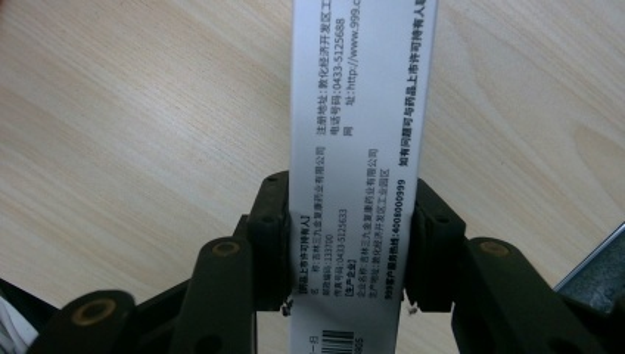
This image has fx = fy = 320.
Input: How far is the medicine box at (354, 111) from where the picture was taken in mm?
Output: 56 millimeters
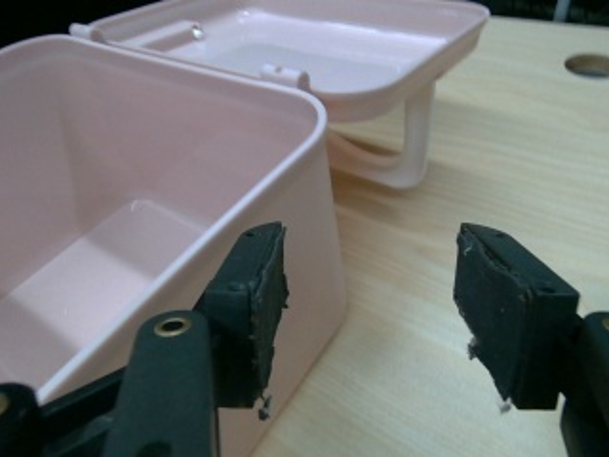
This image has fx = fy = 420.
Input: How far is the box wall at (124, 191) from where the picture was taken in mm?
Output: 324 millimeters
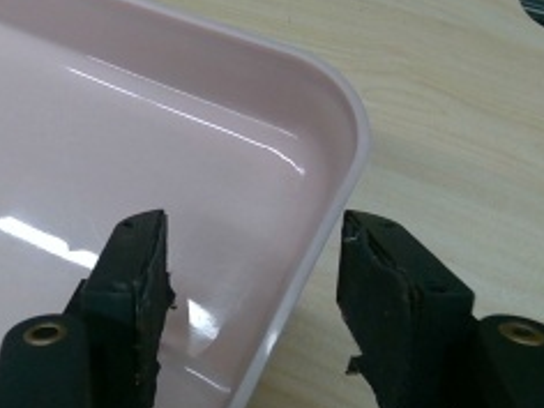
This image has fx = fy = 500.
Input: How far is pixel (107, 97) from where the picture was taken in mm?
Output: 185 millimeters
